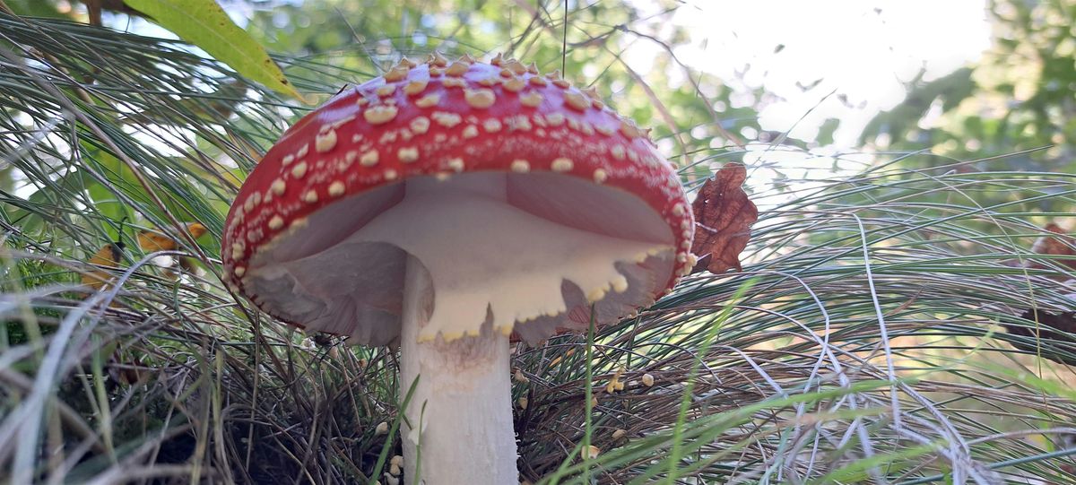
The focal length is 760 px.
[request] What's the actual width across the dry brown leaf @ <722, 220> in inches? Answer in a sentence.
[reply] It measures about 0.8 in.
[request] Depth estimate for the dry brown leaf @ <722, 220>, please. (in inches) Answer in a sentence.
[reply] The camera is 10.4 in from the dry brown leaf @ <722, 220>.
